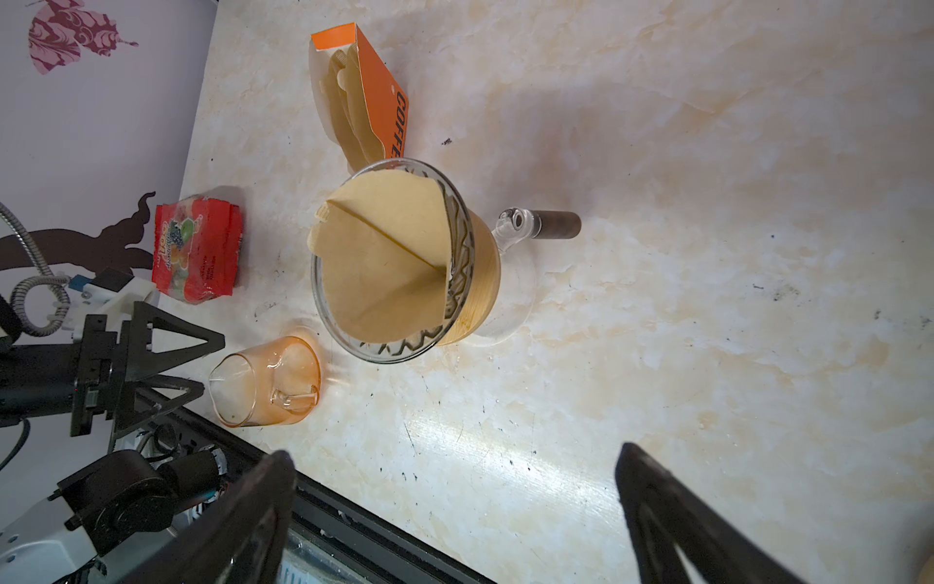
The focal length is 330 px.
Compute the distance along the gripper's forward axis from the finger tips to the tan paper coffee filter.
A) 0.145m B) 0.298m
A)

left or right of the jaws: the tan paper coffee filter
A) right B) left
B)

